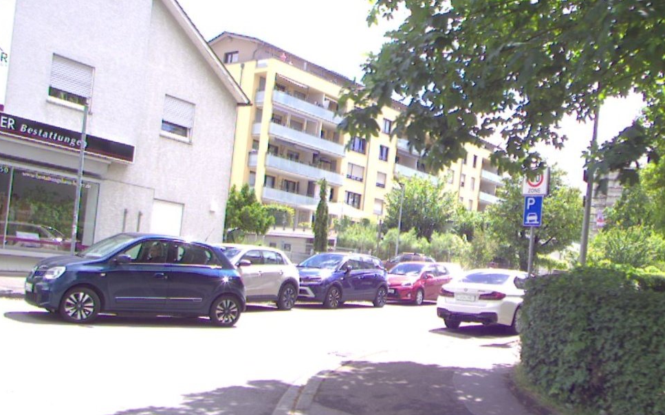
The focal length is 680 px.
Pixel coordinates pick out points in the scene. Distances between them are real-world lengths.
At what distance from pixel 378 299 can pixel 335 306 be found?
2.36 m

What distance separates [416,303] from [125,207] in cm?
964

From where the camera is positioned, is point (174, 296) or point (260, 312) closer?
point (174, 296)

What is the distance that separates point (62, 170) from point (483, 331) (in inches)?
481

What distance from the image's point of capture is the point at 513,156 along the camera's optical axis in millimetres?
8814

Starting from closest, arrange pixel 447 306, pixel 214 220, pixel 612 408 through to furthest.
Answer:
pixel 612 408 < pixel 447 306 < pixel 214 220

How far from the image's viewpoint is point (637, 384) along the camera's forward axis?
5.50 metres

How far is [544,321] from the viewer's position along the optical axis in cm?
725

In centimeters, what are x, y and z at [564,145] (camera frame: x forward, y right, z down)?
(1035, 361, -93)

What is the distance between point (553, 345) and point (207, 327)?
7.29m

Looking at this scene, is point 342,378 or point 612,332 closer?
point 612,332

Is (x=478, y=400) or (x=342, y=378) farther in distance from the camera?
(x=342, y=378)

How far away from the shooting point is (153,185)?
22.1 meters

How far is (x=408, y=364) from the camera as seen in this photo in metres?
9.43

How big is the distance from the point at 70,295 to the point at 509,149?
7228 mm

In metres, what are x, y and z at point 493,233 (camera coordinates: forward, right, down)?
(41.60, 10.06, 1.56)

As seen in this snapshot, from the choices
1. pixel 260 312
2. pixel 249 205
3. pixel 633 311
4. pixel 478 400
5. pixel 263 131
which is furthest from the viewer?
pixel 263 131

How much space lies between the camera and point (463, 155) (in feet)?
29.4

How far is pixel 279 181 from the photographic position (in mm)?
64741

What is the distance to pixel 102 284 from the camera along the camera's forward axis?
11460mm

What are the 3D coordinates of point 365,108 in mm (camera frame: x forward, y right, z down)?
(6882, 341, -935)

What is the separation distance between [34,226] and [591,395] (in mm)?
17583

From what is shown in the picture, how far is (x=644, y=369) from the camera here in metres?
5.40
